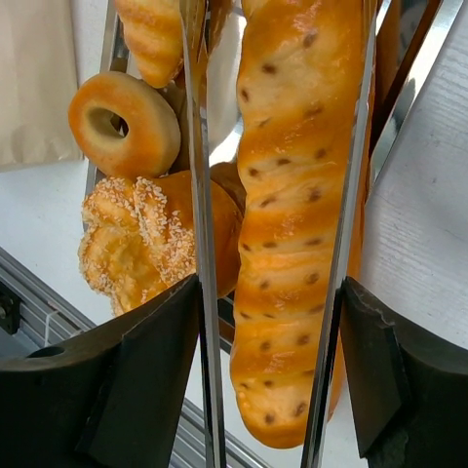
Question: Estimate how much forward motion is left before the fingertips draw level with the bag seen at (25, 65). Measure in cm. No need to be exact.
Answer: The bag seen at (25, 65) lies ahead of the gripper tips, along the gripper axis, by 22 centimetres.

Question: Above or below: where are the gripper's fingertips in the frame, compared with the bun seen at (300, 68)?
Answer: In the frame, the gripper's fingertips are below the bun seen at (300, 68).

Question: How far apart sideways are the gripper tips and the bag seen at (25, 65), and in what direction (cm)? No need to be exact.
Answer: The lateral offset of the bag seen at (25, 65) from the gripper fingertips is 21 centimetres left.

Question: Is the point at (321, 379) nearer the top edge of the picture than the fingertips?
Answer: No.

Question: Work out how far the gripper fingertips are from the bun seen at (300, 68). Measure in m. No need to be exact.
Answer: From the fingertips, the distance to the bun seen at (300, 68) comes to 0.12 metres.

